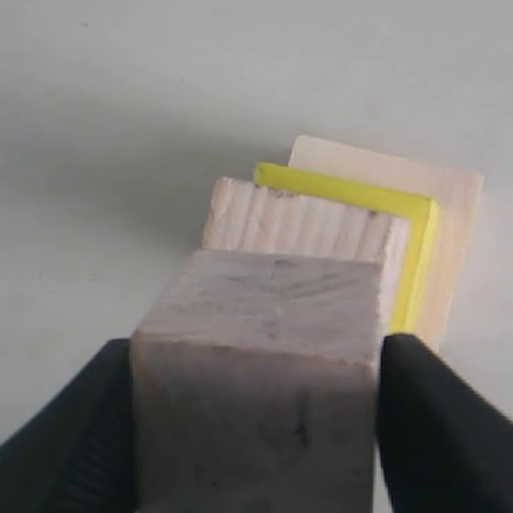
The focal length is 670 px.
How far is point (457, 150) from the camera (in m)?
0.345
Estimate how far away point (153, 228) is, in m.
0.397
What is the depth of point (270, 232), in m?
0.172
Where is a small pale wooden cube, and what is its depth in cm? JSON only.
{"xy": [257, 349], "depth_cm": 9.8}
